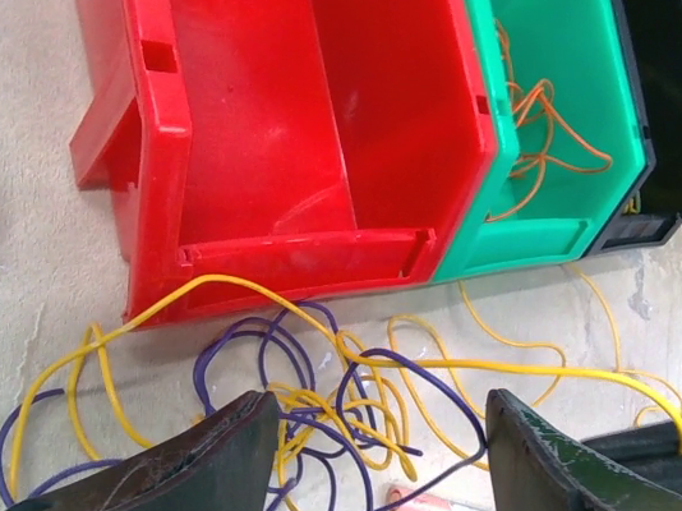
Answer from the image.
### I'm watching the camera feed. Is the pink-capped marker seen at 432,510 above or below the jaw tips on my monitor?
below

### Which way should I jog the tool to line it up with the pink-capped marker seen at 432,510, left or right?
right

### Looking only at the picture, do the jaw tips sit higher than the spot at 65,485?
yes

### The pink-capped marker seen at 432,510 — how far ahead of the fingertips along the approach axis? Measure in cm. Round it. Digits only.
2

